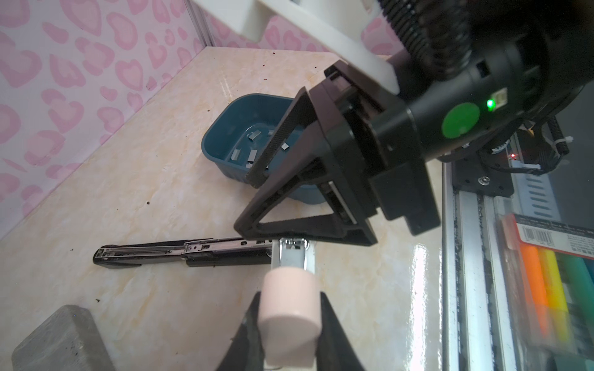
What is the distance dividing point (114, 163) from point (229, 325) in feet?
1.372

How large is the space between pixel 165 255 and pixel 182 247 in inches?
1.00

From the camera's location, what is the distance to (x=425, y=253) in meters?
0.271

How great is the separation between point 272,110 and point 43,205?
0.491 metres

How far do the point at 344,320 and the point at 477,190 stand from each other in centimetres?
25.6

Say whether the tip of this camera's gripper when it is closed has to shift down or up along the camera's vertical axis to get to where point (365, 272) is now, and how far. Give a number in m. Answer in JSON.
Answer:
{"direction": "down", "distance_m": 0.055}

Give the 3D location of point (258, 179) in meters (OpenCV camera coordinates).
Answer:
(-0.025, -0.004, 0.171)

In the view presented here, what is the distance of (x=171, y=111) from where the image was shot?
0.528 m

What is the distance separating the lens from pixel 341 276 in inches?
10.62

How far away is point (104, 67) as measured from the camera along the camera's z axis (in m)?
0.498

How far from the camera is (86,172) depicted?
447 millimetres

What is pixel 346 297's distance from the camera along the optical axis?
0.840 feet

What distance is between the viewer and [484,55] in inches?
3.23

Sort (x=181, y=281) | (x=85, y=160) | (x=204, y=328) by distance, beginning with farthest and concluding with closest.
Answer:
(x=85, y=160)
(x=181, y=281)
(x=204, y=328)

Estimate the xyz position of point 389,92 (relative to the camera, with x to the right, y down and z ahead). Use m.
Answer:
(0.038, -0.033, 0.079)

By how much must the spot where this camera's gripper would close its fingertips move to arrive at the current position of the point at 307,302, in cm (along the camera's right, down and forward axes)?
(0.7, -1.4, -2.5)

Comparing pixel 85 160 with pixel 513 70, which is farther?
pixel 85 160

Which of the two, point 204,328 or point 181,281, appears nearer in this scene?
point 204,328

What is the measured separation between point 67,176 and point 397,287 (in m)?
0.688

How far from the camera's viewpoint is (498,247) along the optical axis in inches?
10.31

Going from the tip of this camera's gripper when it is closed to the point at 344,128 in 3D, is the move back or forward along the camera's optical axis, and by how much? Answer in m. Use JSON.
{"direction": "back", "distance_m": 0.018}

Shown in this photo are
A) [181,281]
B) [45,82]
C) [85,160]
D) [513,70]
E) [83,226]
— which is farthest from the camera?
[85,160]

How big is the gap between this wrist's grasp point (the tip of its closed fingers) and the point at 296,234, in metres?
0.036

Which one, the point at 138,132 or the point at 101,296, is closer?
the point at 101,296

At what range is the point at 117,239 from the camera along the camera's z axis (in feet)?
1.139

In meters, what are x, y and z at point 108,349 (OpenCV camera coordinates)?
(-0.227, 0.194, 0.260)

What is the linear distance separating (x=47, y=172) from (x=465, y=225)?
78.0 centimetres
